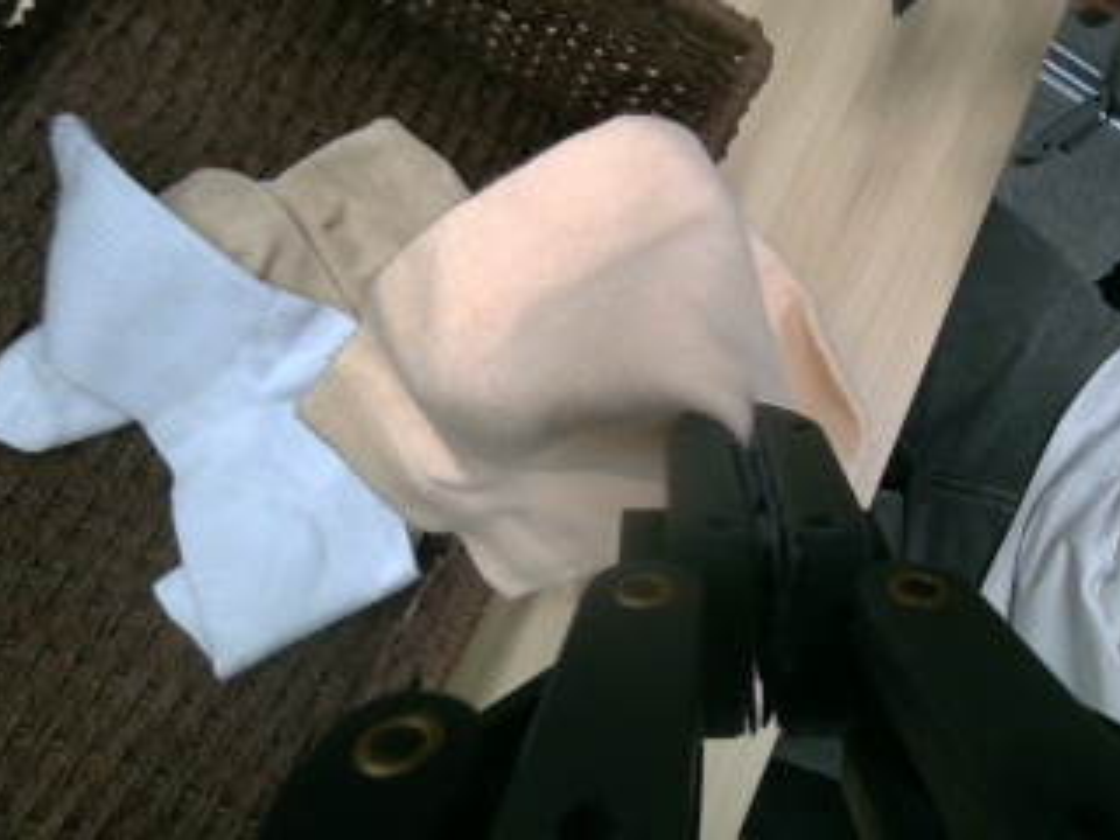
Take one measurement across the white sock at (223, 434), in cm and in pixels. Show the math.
Physical size ≈ 16.3 cm
Edge pixels: (50, 253), (379, 597)
Size in the image = sqrt((379 - 50)^2 + (597 - 253)^2) = 476 px
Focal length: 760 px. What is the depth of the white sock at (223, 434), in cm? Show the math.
Depth = focal length * physical size / size in the image = 760 * 16.3 / 476 = 26.0 cm
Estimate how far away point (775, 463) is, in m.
0.09
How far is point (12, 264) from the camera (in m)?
0.28
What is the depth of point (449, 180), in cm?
30.2
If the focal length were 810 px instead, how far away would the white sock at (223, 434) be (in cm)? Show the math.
Depth = focal length * physical size / size in the image = 810 * 16.3 / 476 = 27.7 cm
